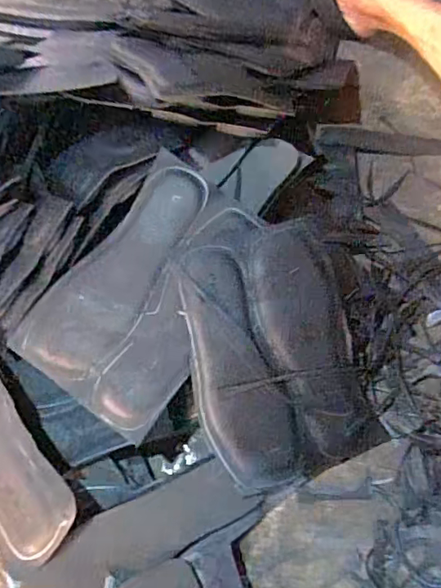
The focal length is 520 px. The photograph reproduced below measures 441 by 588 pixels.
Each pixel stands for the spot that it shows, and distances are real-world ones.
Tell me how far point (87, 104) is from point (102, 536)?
47.0 cm

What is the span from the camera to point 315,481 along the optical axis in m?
0.568

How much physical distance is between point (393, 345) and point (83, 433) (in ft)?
1.213

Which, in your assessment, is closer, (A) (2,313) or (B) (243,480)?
(B) (243,480)

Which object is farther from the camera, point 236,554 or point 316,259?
point 316,259

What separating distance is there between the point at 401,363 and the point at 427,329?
5.9 centimetres

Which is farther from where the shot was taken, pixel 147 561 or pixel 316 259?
pixel 316 259

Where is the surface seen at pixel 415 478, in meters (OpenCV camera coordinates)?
(0.222, 0.211, 0.545)

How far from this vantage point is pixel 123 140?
0.648 m

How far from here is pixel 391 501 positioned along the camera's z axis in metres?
0.543

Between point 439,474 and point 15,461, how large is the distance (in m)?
0.450

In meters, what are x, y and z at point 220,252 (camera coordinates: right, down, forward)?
(0.007, -0.044, 0.597)

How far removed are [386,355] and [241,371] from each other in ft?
0.608

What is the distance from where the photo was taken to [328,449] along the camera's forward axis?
57.2cm

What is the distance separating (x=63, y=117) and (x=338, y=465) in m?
0.504

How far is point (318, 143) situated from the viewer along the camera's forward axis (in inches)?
29.69

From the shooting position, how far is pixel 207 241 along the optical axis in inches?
23.45

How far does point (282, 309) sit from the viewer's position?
605mm

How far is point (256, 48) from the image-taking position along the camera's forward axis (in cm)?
82.7

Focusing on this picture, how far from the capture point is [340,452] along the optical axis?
57.2 cm

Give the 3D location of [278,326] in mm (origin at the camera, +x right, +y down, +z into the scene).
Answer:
(73, 39, 598)
